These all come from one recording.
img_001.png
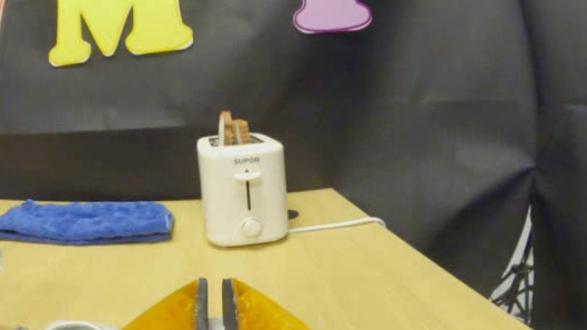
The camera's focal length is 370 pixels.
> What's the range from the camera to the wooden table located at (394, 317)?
Around 0.329 m.
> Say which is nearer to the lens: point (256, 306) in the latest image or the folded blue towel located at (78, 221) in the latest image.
Point (256, 306) in the latest image.
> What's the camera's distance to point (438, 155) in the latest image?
Around 0.731 m.
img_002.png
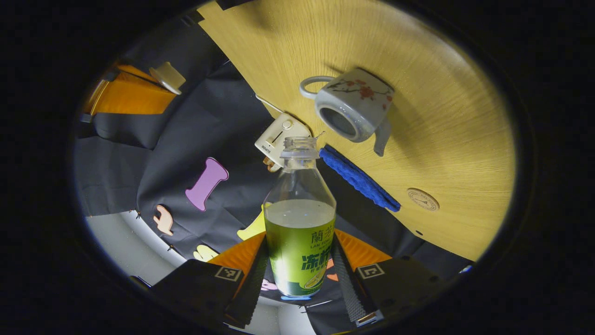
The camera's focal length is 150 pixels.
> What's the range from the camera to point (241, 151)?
Around 0.638 m.
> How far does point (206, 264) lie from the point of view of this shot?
Around 0.063 m.
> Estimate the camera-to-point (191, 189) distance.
Around 0.637 m.
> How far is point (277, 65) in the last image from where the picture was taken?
Around 0.210 m.
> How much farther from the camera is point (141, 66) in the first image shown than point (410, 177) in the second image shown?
0.432 m.
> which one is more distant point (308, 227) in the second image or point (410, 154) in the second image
Point (410, 154) in the second image.
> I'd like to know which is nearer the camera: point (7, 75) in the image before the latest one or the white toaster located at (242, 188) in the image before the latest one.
The white toaster located at (242, 188) in the image before the latest one.
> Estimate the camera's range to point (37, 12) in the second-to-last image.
Around 0.615 m.
